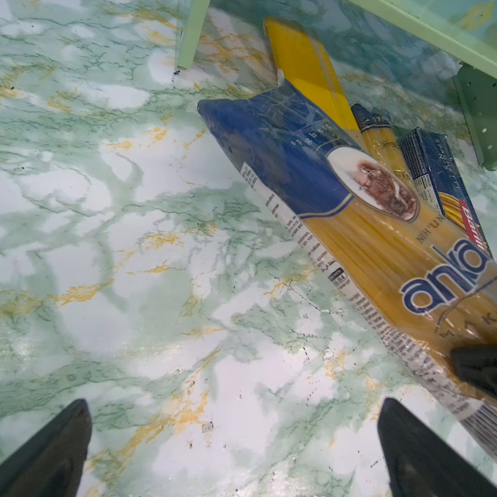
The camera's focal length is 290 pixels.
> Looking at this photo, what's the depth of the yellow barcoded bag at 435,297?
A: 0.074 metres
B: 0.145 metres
B
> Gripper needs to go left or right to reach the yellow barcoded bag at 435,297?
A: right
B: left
A
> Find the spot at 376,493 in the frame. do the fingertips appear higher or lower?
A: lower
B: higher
B
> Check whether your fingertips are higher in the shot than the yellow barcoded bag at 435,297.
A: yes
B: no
B
